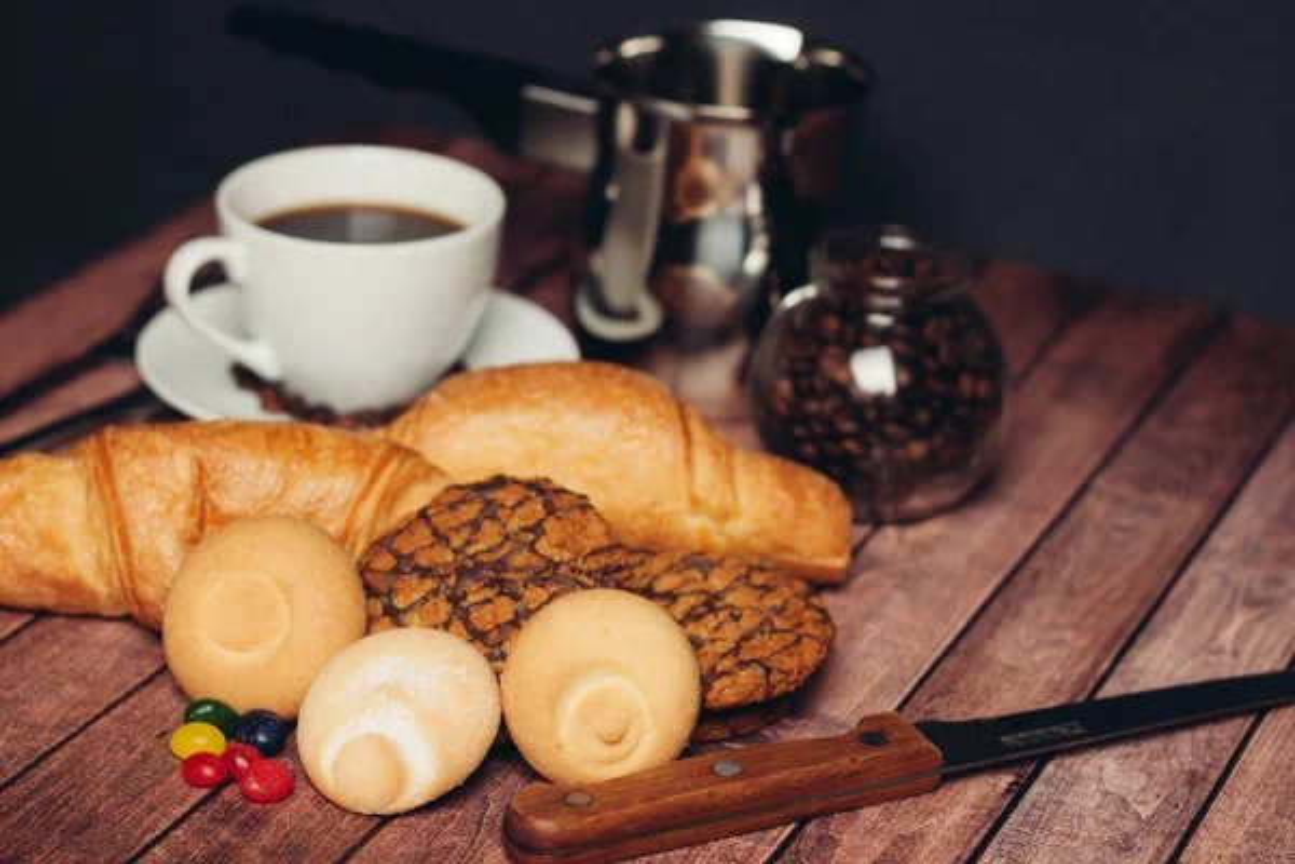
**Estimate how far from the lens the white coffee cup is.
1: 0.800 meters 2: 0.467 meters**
1: 0.800 meters

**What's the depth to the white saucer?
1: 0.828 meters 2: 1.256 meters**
1: 0.828 meters

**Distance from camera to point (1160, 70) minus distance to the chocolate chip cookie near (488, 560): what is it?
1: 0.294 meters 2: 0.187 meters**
1: 0.294 meters

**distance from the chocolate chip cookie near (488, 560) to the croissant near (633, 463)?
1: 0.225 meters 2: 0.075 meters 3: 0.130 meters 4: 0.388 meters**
2: 0.075 meters

